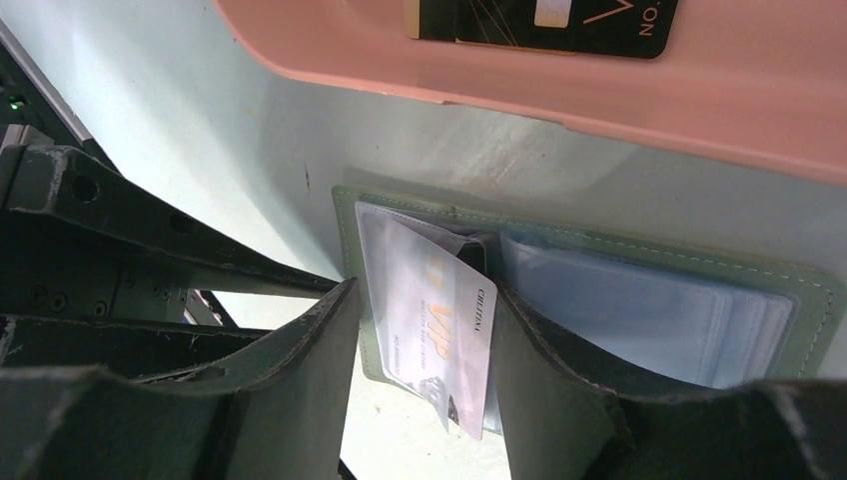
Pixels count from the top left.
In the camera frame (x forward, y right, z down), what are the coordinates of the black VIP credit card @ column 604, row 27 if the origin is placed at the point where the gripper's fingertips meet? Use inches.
(-2.0, 1.7, -2.6)
